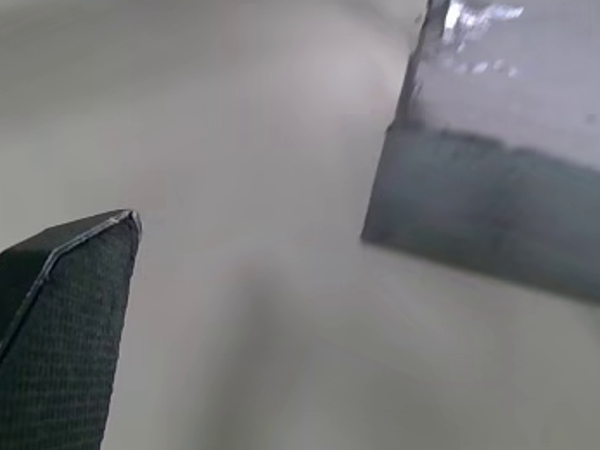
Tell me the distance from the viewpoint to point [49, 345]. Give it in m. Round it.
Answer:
0.07 m
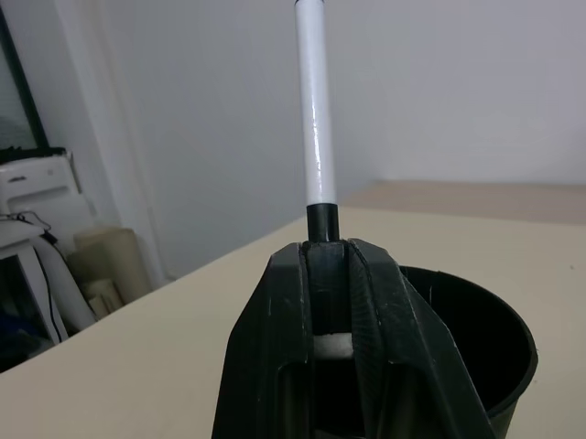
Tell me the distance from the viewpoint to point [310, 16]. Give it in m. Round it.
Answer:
0.10 m
